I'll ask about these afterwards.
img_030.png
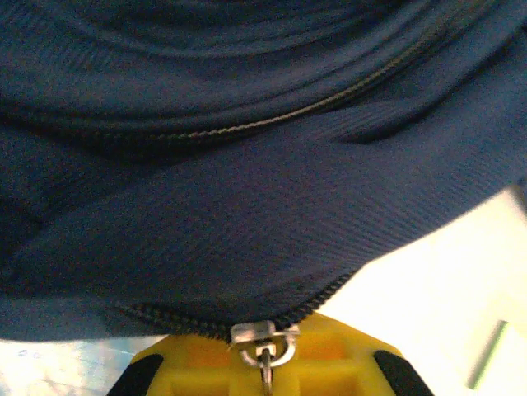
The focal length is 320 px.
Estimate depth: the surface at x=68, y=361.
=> About 13cm.
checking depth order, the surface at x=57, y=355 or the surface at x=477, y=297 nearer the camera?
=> The surface at x=57, y=355 is closer to the camera.
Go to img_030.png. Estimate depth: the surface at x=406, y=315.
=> I'd estimate 18cm.
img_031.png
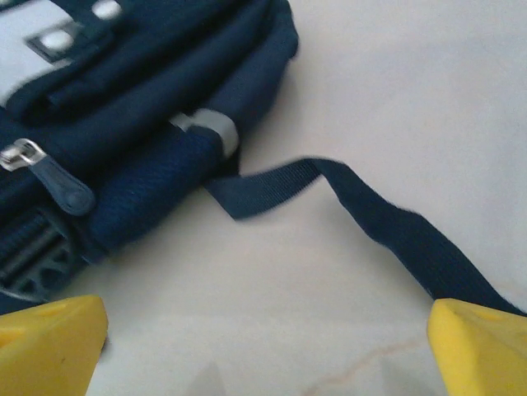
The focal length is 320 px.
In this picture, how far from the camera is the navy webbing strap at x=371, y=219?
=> The navy webbing strap at x=371, y=219 sits about 14cm away.
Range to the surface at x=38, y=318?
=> Looks like 8cm.
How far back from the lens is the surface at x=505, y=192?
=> The camera is 16cm from the surface at x=505, y=192.
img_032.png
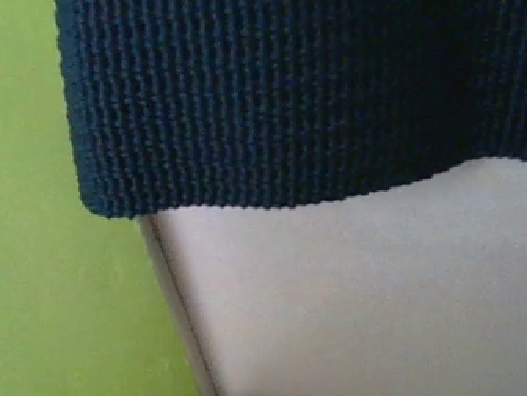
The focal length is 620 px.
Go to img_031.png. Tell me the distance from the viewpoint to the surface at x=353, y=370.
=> Around 12cm.
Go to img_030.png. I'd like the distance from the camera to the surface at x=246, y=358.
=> Estimated at 6cm.
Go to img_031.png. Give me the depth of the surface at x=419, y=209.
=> Estimated at 16cm.
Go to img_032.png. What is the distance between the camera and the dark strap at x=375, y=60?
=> Roughly 6cm from the viewpoint.
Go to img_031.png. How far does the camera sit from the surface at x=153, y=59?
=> 17cm.
